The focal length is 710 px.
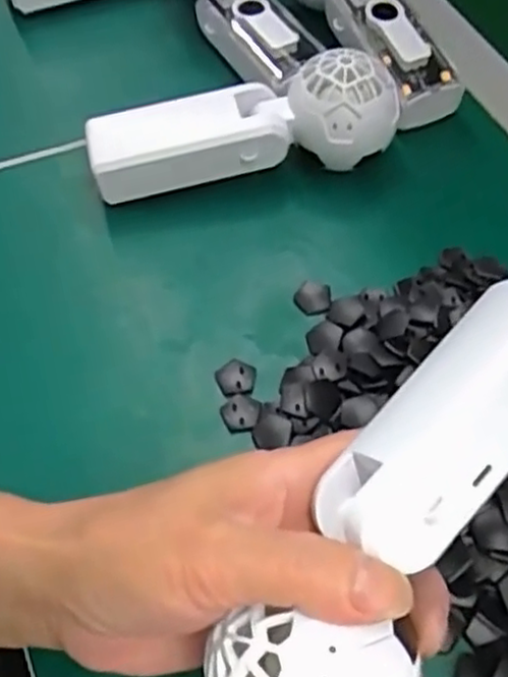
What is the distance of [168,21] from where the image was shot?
1.663 feet

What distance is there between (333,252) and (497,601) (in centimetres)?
20.1

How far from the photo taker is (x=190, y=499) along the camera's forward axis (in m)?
0.209

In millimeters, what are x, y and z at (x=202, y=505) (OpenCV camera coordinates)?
(-15, 49, 206)

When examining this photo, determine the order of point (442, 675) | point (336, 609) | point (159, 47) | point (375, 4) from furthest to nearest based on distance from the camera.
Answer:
1. point (159, 47)
2. point (375, 4)
3. point (442, 675)
4. point (336, 609)

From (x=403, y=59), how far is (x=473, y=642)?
330mm

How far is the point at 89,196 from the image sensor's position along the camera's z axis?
41.4cm

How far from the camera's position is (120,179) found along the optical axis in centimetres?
39.3

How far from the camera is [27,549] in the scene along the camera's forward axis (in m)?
0.214

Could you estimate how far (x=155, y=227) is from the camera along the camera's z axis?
407 millimetres

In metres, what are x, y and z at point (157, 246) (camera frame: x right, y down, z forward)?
(-0.052, -0.049, 0.392)

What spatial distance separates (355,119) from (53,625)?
29.3cm

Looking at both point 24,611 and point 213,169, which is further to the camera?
point 213,169

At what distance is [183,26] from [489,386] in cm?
38.2

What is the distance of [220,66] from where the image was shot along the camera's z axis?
1.646 ft

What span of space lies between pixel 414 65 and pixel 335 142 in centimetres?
8.4

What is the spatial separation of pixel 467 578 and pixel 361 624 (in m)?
0.107

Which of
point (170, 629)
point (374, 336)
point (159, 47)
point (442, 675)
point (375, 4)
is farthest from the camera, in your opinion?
point (159, 47)

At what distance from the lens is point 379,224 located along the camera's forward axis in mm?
407

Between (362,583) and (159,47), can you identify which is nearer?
(362,583)

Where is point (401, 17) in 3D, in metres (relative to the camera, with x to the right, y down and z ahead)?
(0.092, -0.198, 0.452)

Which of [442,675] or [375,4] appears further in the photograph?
[375,4]

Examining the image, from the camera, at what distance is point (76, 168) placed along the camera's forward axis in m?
0.422
